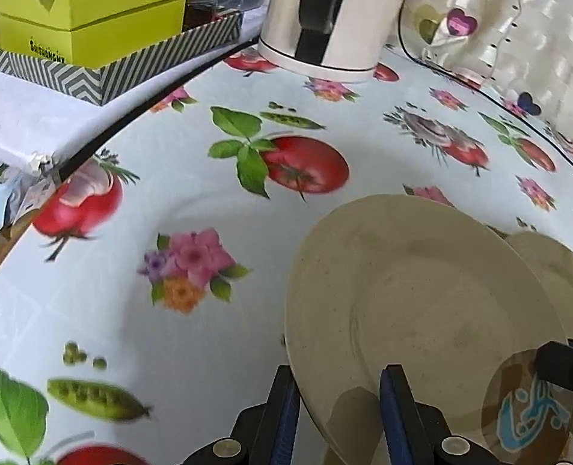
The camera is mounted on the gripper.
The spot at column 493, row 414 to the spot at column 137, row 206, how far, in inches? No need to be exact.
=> 9 in
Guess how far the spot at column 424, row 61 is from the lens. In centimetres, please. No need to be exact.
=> 52 cm
